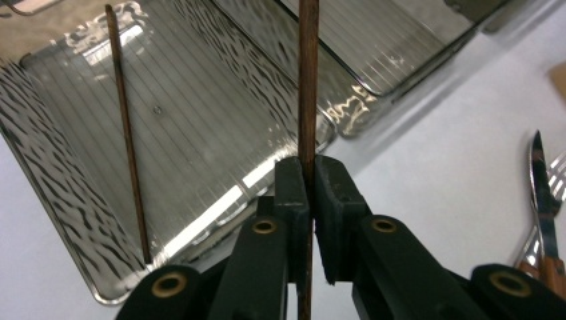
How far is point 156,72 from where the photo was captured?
26.7 cm

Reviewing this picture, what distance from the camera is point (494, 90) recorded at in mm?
273

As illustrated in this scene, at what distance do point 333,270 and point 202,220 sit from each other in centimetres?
16.5

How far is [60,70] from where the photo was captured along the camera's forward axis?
265mm

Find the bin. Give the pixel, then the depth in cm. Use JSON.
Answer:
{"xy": [66, 200], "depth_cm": 17.2}

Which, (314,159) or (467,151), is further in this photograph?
(467,151)

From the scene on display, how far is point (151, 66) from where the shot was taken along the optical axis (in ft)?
0.882

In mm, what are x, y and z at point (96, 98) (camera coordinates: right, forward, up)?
(-166, 257, 56)

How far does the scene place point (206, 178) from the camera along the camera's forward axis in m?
0.236

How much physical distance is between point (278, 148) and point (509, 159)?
201 millimetres

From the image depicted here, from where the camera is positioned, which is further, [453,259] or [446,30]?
[446,30]

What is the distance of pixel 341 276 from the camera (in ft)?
0.255

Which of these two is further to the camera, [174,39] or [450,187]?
[174,39]

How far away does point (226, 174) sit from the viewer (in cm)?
23.7

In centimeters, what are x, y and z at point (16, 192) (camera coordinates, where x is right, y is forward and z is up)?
(-21.2, 22.9, -2.6)

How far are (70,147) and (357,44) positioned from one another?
273 mm

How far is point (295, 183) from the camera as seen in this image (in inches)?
3.40

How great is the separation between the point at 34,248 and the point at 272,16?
251 mm
